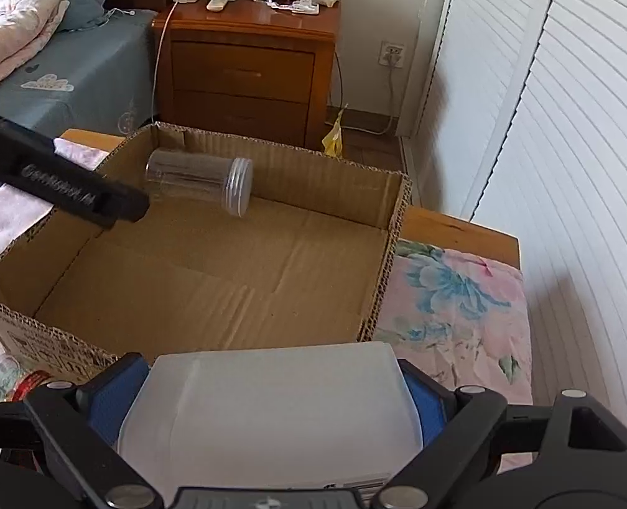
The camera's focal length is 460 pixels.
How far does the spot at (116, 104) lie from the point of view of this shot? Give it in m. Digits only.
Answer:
0.979
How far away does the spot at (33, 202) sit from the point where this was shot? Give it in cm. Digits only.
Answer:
42.1
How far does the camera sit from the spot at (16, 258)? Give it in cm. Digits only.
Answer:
28.3
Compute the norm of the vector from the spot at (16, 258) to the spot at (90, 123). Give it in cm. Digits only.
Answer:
70.6
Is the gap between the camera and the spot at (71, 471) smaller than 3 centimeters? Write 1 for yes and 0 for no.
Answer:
0
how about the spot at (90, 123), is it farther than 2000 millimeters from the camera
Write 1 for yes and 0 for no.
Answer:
0
